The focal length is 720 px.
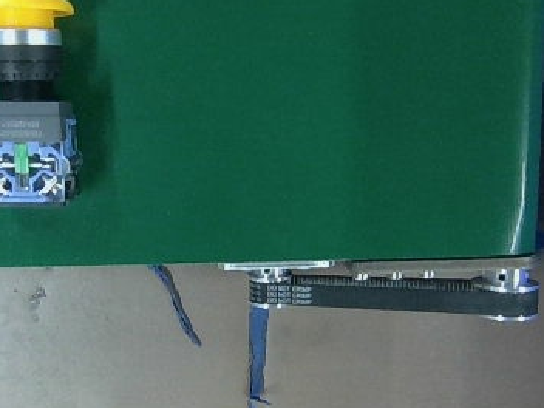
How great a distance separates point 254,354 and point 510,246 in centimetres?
14.3

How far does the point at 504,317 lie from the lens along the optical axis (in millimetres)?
314

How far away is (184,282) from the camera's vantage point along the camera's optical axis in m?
0.37

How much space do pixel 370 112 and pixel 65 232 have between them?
0.448ft

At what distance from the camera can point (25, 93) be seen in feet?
0.90

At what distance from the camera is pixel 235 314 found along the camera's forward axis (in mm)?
378

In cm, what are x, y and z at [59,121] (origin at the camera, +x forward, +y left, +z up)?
(27.3, 8.2, 3.2)

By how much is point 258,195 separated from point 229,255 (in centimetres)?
2.8

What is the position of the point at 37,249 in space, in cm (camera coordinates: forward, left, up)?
(29.7, 9.9, -1.9)

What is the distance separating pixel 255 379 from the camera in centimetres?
38.2

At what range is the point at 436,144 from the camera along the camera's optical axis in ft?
1.01

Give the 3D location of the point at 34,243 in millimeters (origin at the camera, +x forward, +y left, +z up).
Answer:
(297, 100, -17)

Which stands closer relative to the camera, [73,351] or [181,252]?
[181,252]

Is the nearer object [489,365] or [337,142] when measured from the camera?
[337,142]

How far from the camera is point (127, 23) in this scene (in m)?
0.29

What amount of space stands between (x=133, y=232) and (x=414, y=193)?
119 mm

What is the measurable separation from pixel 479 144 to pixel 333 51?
0.235ft

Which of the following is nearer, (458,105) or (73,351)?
(458,105)

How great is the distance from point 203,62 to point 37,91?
0.07 m

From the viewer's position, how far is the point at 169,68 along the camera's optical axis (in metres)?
0.30

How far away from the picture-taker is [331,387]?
38.6 cm
